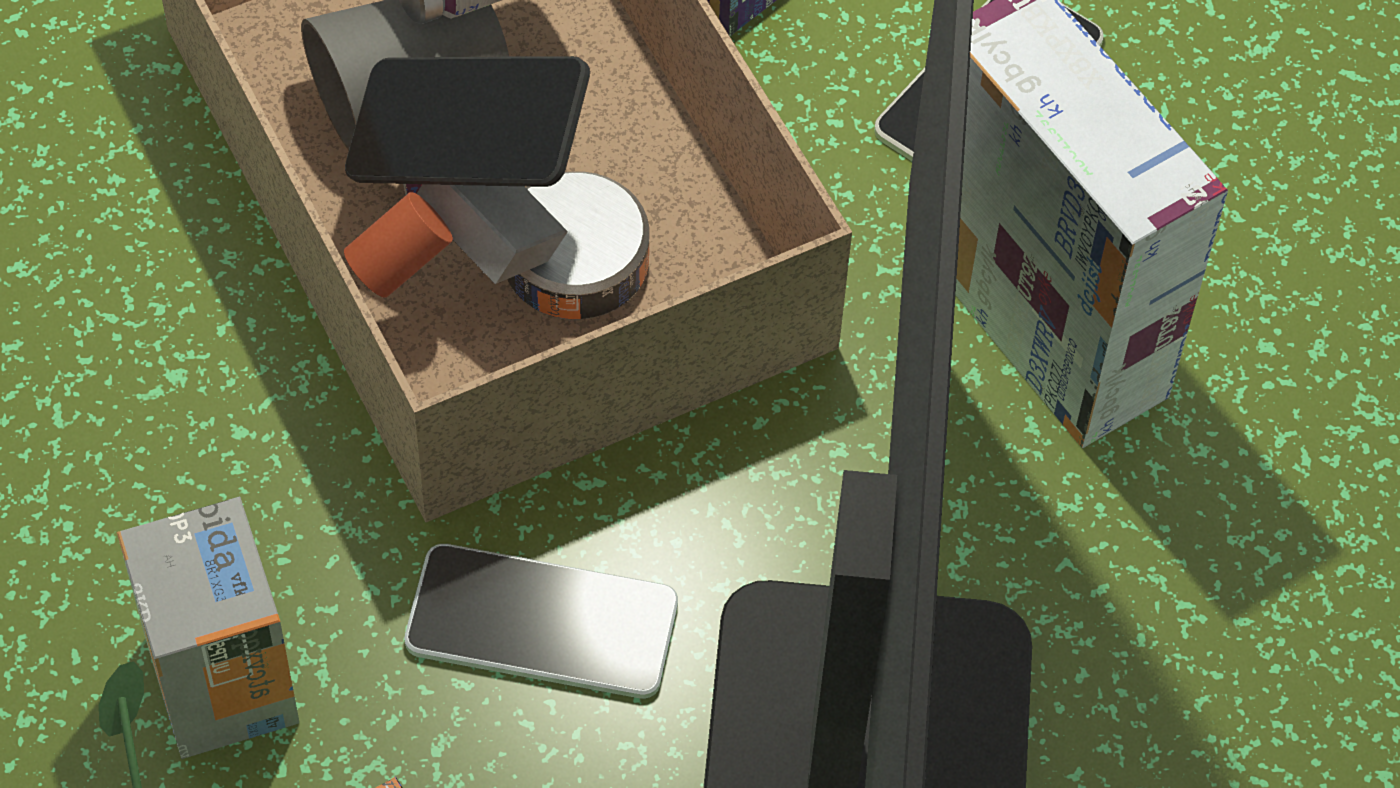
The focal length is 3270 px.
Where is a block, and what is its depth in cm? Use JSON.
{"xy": [497, 226], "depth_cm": 181.0}
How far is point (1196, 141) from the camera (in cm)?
195.8
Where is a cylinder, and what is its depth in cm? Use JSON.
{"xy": [398, 245], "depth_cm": 179.6}
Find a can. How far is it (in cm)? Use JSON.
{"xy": [588, 249], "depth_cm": 186.2}
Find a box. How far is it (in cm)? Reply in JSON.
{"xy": [210, 626], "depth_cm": 164.1}
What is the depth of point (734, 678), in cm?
175.6
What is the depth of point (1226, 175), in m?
1.945
